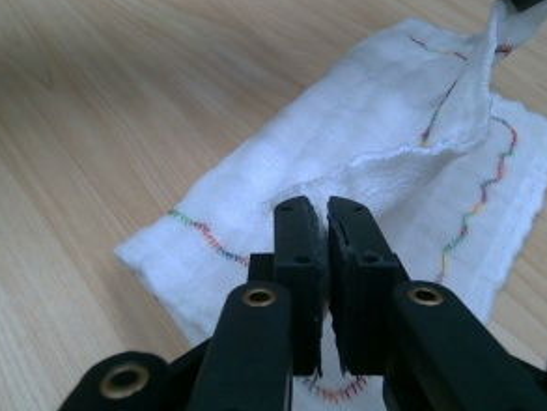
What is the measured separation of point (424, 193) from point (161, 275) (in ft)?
0.483

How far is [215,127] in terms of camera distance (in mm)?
240

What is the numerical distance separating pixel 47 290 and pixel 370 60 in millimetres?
235

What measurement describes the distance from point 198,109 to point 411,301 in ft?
0.676

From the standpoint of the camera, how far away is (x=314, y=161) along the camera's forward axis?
0.717ft

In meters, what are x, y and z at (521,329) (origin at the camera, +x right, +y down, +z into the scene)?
(0.117, 0.058, 0.187)

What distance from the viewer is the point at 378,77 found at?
26.4 centimetres

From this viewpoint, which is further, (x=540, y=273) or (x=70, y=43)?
(x=70, y=43)

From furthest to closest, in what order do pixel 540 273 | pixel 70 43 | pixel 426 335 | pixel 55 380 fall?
pixel 70 43
pixel 540 273
pixel 55 380
pixel 426 335

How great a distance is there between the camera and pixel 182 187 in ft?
0.698

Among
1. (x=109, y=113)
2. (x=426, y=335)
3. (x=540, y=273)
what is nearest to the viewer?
(x=426, y=335)

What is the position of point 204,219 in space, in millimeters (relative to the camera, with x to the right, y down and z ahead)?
(-33, 7, 197)

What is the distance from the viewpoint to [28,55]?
25.9cm

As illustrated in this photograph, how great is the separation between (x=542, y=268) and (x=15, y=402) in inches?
9.64

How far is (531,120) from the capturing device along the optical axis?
0.273 m

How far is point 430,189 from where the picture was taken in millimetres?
229

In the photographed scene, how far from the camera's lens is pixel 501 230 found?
21.7 centimetres

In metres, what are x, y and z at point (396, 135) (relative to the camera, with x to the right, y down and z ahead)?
(0.071, -0.040, 0.230)

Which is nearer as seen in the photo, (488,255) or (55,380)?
(55,380)

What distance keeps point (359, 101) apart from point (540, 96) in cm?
15.5

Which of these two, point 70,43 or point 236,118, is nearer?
point 236,118

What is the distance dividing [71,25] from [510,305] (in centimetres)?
32.0

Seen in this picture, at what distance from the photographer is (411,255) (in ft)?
0.666
